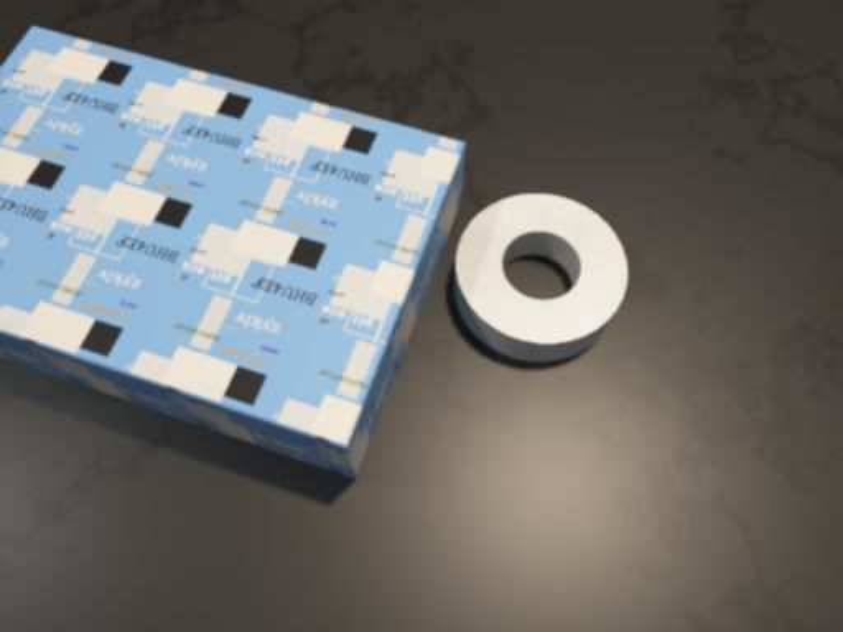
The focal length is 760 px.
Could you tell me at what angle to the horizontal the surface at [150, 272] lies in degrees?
0 degrees.
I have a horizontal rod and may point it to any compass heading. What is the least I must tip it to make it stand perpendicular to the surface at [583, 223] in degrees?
90 degrees.
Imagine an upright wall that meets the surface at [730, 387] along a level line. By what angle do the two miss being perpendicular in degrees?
0 degrees.
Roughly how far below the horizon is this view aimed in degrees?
64 degrees.
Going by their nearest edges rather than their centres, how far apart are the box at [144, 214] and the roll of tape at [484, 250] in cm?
0.8 centimeters.
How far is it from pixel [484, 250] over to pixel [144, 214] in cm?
13.3 centimeters.
